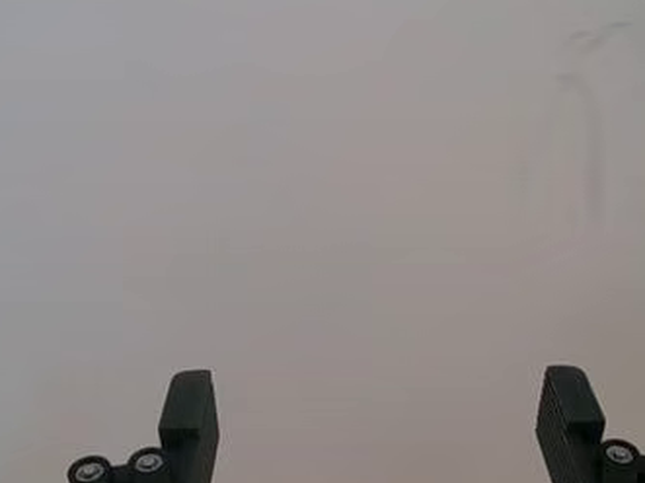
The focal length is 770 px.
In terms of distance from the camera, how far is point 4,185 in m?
0.400

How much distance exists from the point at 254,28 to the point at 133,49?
7.2cm

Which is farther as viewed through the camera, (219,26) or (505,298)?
(505,298)

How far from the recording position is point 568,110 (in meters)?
0.579

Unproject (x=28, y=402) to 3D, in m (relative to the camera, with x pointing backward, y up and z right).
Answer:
(-0.405, -0.085, -0.154)

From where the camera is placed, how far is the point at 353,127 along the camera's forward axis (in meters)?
0.494

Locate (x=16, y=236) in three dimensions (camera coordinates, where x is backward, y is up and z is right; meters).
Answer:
(-0.403, 0.002, -0.155)

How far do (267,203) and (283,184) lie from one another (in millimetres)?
16

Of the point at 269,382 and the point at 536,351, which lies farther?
the point at 536,351

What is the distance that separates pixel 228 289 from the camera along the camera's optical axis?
17.95 inches

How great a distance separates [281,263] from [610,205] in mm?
288

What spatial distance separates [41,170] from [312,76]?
0.168 m

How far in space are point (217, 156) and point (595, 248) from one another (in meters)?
0.313

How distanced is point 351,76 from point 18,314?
24.1 centimetres

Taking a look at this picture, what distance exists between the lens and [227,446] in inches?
17.90

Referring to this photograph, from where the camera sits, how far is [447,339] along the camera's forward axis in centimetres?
52.9

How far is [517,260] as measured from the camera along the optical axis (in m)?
0.558

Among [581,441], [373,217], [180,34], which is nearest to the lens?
[581,441]

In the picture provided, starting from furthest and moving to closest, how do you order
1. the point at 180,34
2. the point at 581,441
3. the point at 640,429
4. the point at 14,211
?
the point at 640,429 → the point at 180,34 → the point at 14,211 → the point at 581,441

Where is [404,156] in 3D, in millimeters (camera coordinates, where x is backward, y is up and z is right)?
(-511, 55, 54)

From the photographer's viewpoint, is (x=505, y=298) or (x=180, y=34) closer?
(x=180, y=34)

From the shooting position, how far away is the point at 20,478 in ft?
1.320

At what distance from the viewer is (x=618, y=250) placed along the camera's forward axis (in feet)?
1.990
